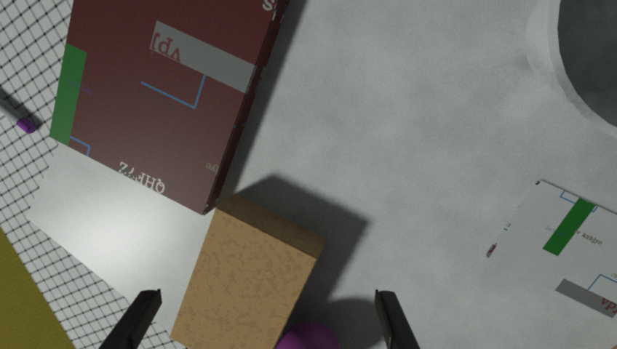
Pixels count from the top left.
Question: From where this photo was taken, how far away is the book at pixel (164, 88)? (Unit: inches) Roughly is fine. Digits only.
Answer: 9

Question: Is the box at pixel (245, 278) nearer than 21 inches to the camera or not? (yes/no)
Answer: yes

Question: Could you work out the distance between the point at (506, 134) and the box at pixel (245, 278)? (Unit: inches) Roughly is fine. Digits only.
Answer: 7

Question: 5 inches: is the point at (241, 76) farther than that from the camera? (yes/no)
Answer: yes

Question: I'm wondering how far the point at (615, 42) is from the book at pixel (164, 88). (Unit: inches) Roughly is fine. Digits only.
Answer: 9

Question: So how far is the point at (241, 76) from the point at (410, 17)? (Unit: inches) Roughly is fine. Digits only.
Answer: 4

